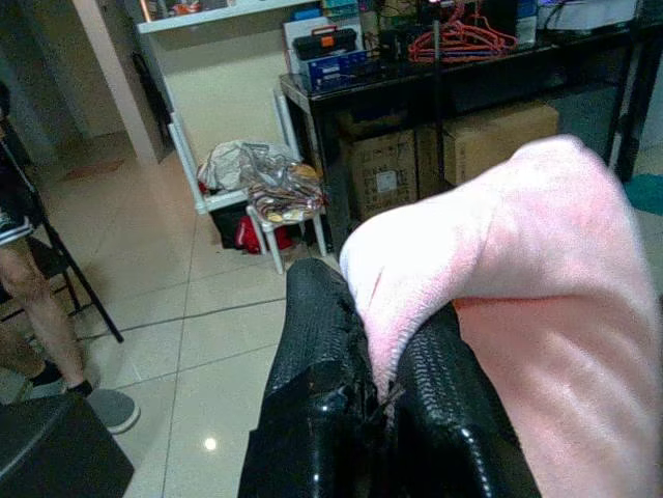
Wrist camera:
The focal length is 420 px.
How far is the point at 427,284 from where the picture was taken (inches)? ~2.8 inches
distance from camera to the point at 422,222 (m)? ~0.081 meters
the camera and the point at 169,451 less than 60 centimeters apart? no
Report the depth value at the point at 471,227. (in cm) ~8.1 centimeters
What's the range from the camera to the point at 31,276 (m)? ~1.166 meters
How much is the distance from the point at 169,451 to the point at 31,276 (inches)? ~24.3 inches
